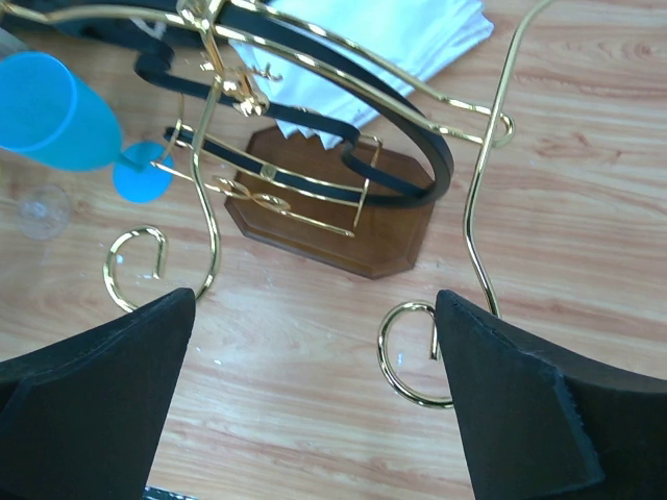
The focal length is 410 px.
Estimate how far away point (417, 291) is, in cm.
42.1
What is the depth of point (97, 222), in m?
0.471
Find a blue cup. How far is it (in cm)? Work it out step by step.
Pixel: (87, 127)
Opposite edges: (60, 63), (60, 169)
Apparent size = 169 - 63 = 106 px
True size ≈ 8.5 cm
Distance = focal length × true size / apparent size = 410 × 8.5 / 106 = 32.9 cm
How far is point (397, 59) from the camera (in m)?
0.441
